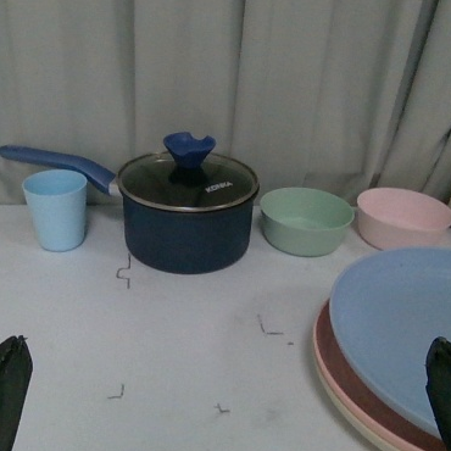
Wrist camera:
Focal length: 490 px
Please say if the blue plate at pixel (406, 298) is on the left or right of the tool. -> Right.
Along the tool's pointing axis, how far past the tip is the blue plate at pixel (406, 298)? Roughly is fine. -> 0.31 meters.
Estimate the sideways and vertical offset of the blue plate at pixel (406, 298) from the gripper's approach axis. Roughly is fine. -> Right 0.22 meters and down 0.22 meters.
